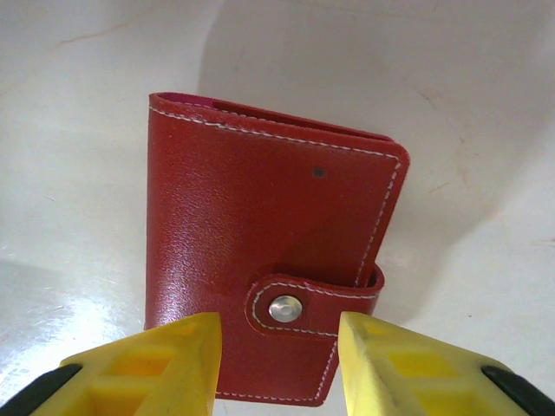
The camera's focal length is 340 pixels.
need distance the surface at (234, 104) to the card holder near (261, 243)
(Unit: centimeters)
About 4.2cm.
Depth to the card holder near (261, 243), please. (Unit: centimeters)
It's about 9.8cm away.
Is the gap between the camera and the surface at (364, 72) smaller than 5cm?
No.
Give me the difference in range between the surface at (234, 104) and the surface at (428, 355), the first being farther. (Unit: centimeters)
The surface at (234, 104) is 3.3cm farther back.
